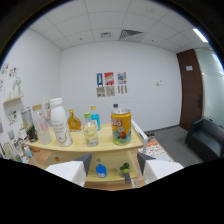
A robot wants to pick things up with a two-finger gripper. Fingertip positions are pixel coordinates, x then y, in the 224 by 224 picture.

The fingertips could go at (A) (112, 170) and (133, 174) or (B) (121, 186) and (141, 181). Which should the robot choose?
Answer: A

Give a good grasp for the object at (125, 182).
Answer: [[112, 170], [135, 171]]

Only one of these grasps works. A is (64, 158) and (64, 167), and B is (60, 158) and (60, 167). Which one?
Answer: B

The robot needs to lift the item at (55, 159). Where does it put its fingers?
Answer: [[59, 158], [59, 167]]

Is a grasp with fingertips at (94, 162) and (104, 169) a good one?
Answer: Yes

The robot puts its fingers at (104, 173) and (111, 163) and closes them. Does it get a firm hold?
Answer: No

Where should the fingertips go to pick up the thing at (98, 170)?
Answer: [[94, 166], [105, 165]]

